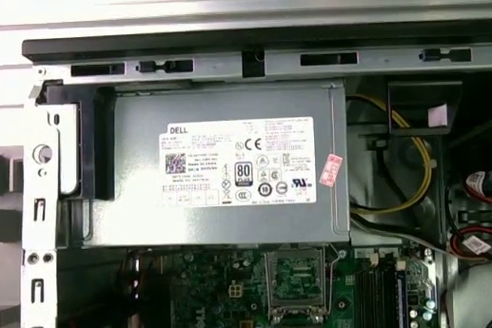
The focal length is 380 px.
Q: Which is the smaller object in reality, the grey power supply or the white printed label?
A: the white printed label
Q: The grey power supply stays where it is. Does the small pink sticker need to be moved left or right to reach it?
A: left
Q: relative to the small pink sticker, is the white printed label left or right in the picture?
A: left
